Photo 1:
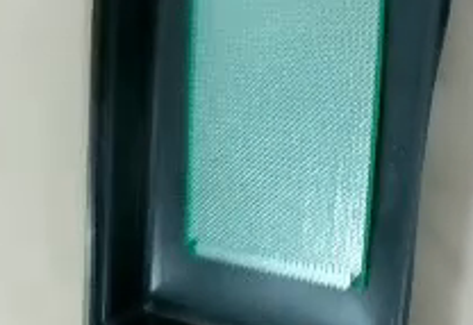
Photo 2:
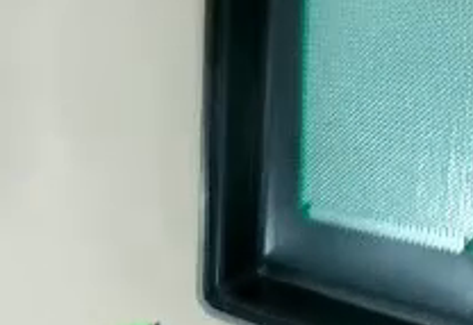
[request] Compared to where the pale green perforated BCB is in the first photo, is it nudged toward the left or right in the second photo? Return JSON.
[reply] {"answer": "right"}
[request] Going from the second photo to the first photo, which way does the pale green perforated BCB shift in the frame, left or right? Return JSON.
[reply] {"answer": "left"}
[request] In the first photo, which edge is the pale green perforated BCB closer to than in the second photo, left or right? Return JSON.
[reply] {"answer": "left"}
